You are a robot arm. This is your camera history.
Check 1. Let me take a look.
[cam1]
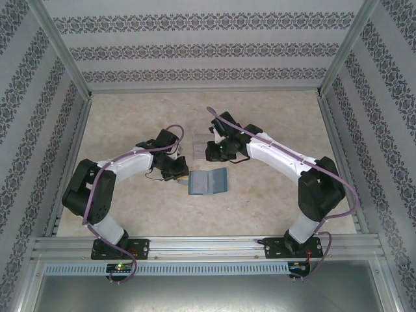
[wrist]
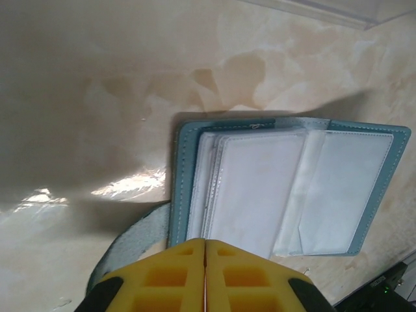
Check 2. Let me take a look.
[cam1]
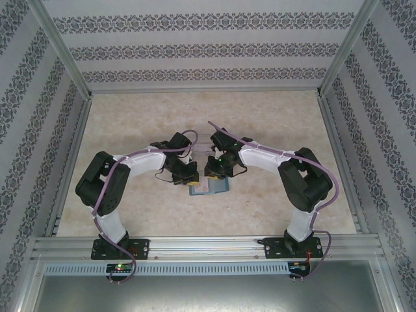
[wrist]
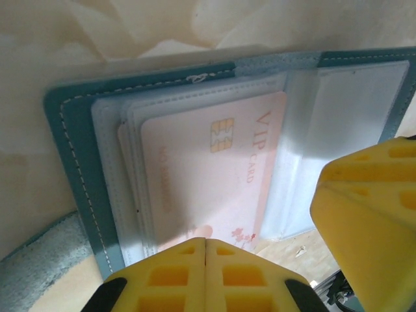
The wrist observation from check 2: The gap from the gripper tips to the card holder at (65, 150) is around six centimetres.
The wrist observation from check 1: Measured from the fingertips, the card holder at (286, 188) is eight centimetres away.
